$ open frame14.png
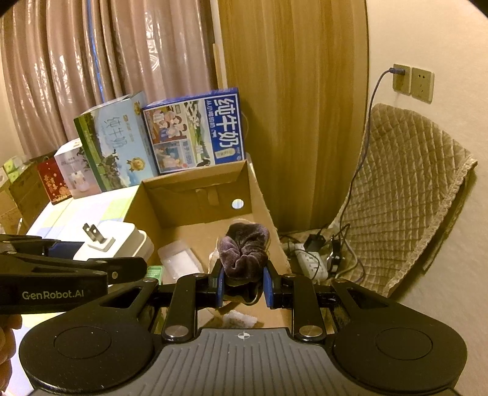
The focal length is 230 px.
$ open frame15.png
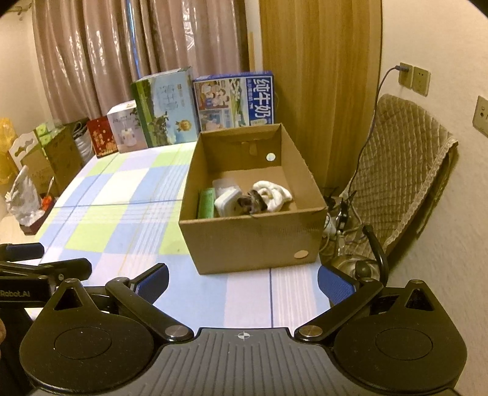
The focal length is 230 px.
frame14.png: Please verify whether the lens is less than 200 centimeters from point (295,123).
yes
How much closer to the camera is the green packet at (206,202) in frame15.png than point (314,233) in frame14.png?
42.6 centimeters
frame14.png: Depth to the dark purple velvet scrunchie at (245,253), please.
13.3 centimeters
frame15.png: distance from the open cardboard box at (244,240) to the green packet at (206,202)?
14.9 centimeters
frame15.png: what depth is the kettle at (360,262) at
49.2 centimeters
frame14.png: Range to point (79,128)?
50.3 centimeters
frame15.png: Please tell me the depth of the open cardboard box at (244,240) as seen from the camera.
33.4 centimeters
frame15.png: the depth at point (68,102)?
139.8 centimeters
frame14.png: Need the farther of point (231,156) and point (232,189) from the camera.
point (231,156)
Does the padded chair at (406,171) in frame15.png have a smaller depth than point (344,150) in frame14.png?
yes
